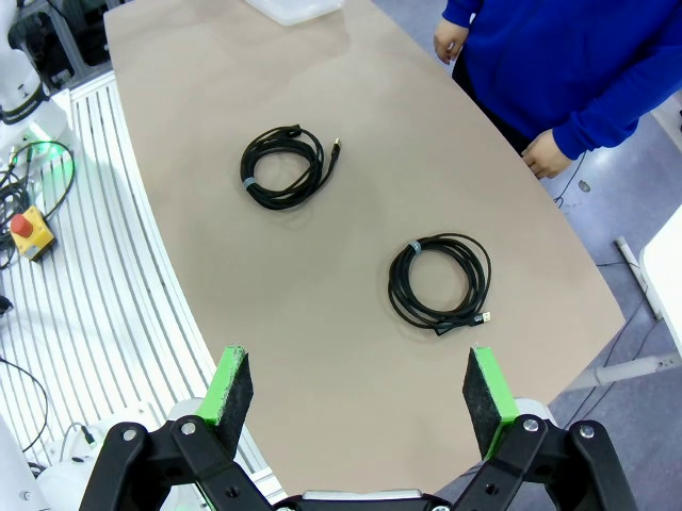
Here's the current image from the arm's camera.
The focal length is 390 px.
What translation vector, in inches, points from the camera to the banded coil? Axes: x right, y down, z forward. -> (-1.9, -6.2, 22.1)
